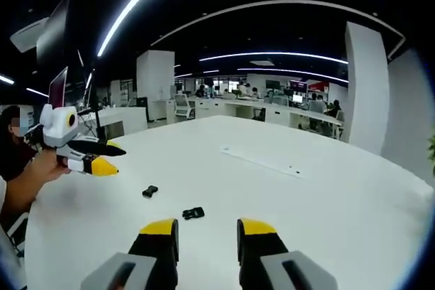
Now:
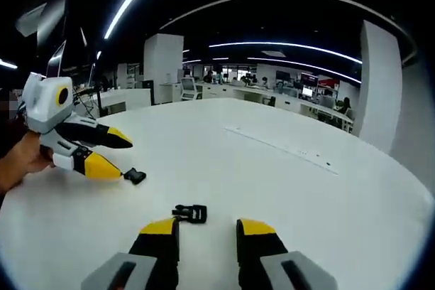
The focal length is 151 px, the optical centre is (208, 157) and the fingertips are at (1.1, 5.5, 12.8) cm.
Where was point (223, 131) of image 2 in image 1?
[216, 152]
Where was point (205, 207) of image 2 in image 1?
[203, 210]
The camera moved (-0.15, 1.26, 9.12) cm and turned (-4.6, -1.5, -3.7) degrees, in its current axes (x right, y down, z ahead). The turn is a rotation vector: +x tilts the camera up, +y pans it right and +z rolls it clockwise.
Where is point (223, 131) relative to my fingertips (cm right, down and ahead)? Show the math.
Same point in image 1: (216, 152)
Lens distortion: small
Corrected for the turn = (216, 152) rotated by (4.6, 1.5, 3.7) degrees = (221, 140)
Disparity in y = 140 − 131 = 9 px, too small to triangulate
Depth by eye ≈ 34.4 cm
Right of the camera = (x − centre x) × depth / focal length = (223 − 208) × 34.4 / 151 = 3.4 cm
Down from the camera = (y − centre y) × depth / focal length = (131 − 157) × 34.4 / 151 = -5.9 cm
From the fingertips = (right, down, depth) − fingertips = (3.4, -5.9, 34.4) − (1.1, 5.5, 12.8) = (2.3, -11.4, 21.6) cm
If I closed now, would that point be between the fingertips? no
